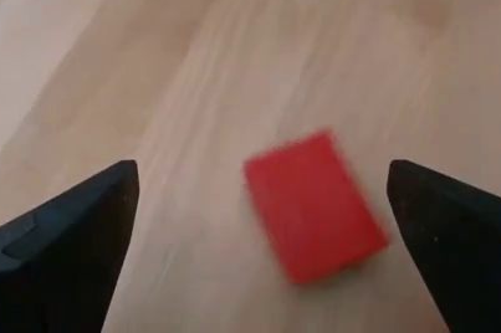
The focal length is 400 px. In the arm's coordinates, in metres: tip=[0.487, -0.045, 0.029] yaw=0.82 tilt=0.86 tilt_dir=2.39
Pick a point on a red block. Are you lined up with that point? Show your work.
Red block: at (326, 235)
Going straight down, the gripper lands at: (258, 195)
Gap right in the picture ~ 0.018 m
Gap up in the picture ~ -0.012 m
Picture right, in the arm's axes = (cos(yaw), sin(yaw)) = (cos(0.82), sin(0.82)) = (0.682, 0.731)
Picture up, in the arm's axes = (-sin(yaw), cos(yaw)) = (-0.731, 0.682)
Move = gap right * picture right + gap up * picture up = 0.018 * (0.682, 0.731) + (-0.012) * (-0.731, 0.682) = (0.021, 0.005) m
New position = tip + move = (0.487, -0.045) + (0.021, 0.005) = (0.508, -0.040) m
Distance to move = sqrt(0.021**2 + 0.005**2) = 0.022 m
Lined up (within 0.02 m)? 0.022 >= 0.02, so no
